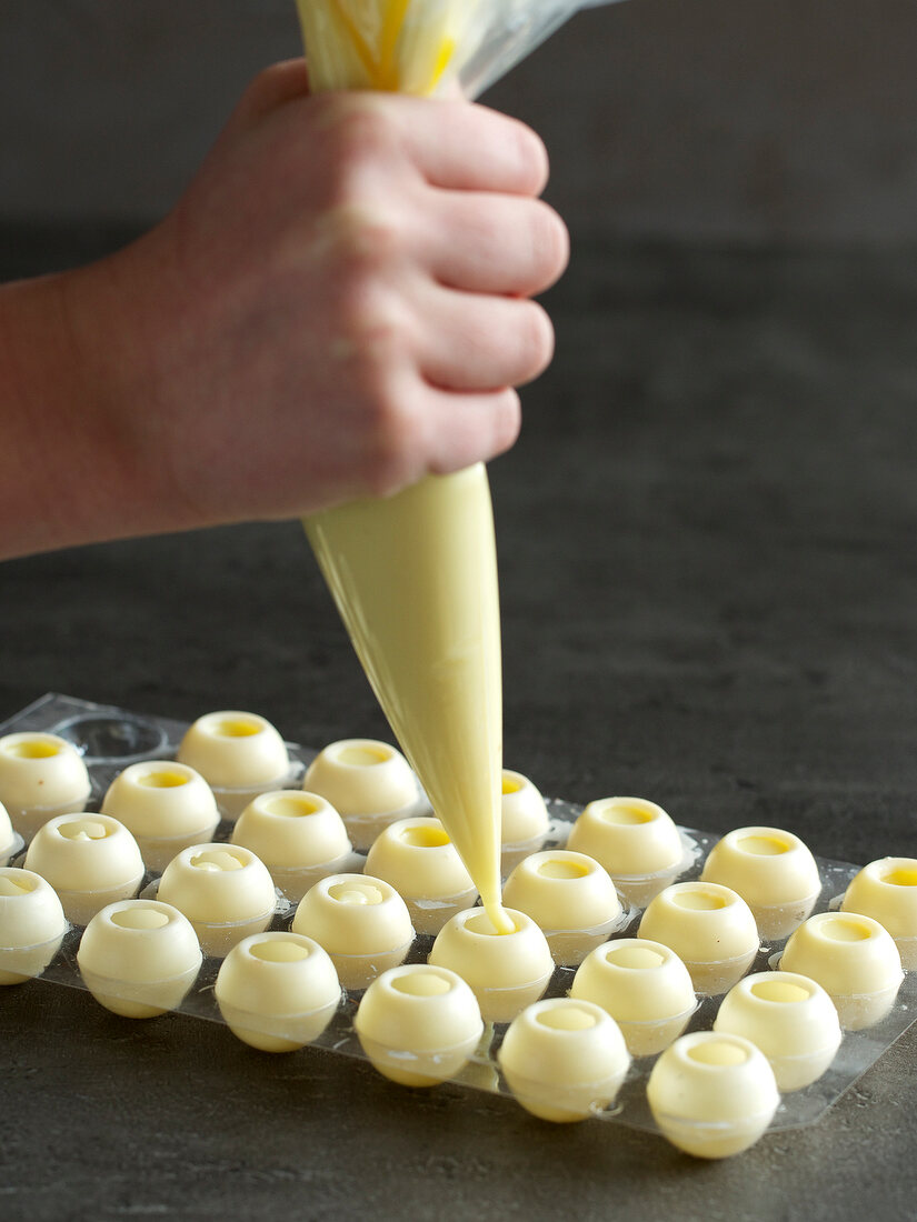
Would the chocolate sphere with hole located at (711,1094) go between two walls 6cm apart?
Yes.

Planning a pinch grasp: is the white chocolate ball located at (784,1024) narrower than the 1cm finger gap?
No.

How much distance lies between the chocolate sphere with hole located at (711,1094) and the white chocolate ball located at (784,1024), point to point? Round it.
~3cm

